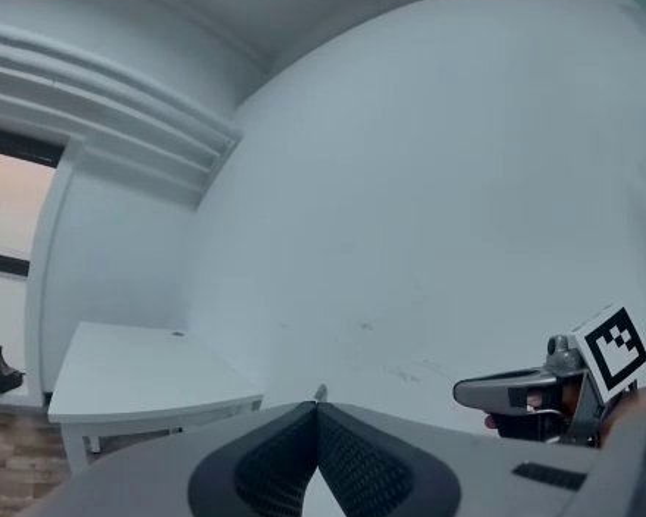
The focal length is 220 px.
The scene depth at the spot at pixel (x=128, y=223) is 125 centimetres.
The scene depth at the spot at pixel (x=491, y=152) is 42 centimetres.
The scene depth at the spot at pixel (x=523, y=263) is 33 centimetres.
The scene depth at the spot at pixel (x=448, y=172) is 48 centimetres.
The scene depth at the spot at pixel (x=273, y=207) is 88 centimetres.
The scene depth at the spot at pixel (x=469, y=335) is 36 centimetres.
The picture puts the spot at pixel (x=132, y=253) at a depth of 128 centimetres.
